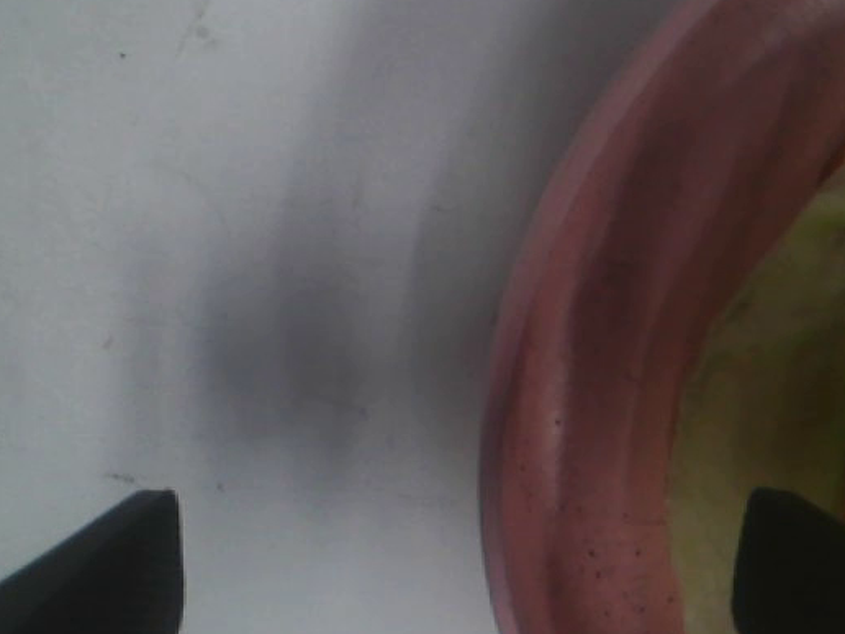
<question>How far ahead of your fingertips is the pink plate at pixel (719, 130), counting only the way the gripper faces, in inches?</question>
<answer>1.5 in</answer>
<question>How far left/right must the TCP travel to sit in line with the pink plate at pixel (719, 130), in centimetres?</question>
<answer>4.3 cm to the right</answer>
